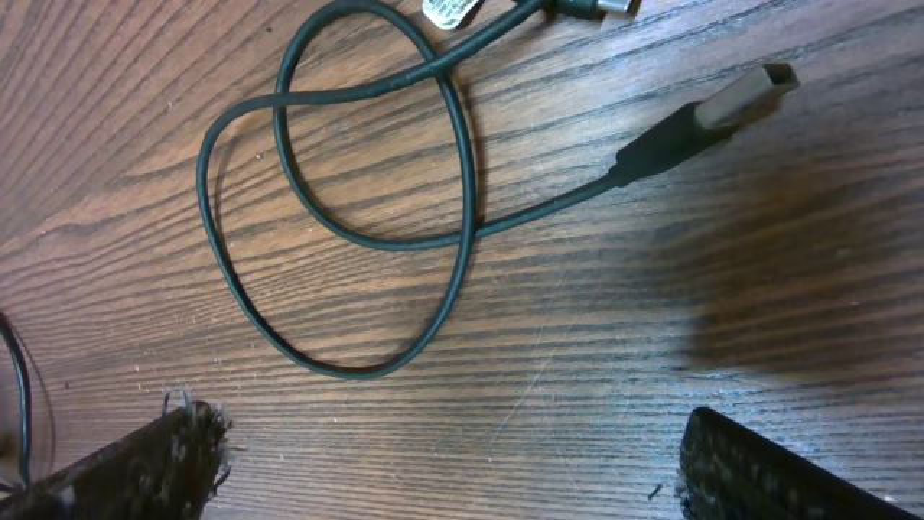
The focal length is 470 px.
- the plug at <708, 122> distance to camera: 3 in
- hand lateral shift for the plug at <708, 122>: right 2 in
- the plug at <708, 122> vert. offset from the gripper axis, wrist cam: up 2 in
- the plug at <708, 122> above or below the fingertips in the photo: above
